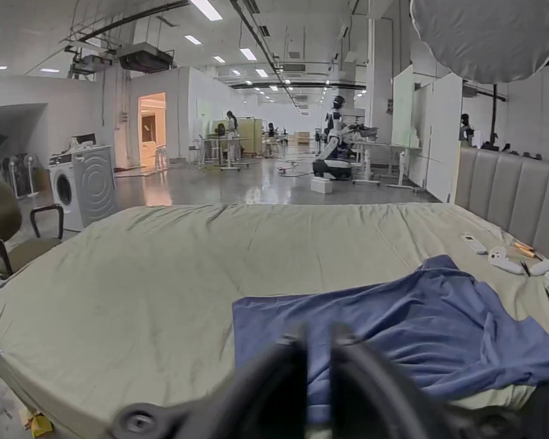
(1) What is the range offset of the surface at 276,78 behind the surface at 387,109 (m)?
Solution: 1.89m farther.
(2) Which of the surface at 262,96 and the surface at 492,36 is at the front, depth-wise?
Solution: The surface at 492,36 is the nearer one.
(3) What is the distance between the camera and the surface at 143,396 (m)?
Solution: 0.30m from the camera.
(4) How far from the surface at 276,78 is the surface at 140,135 (m)?
Solution: roughly 4.59m
(5) Work out whether the surface at 493,334 or the surface at 140,135 is the more distant one.
Solution: The surface at 140,135 lies farther out.
(6) What's the spatial distance between the surface at 262,96 and the surface at 492,36 (m)?
Solution: Estimated: 7.36m.
(7) how far between the surface at 143,396 and the surface at 387,109
Measure in m.
Solution: I'd say 6.53m.
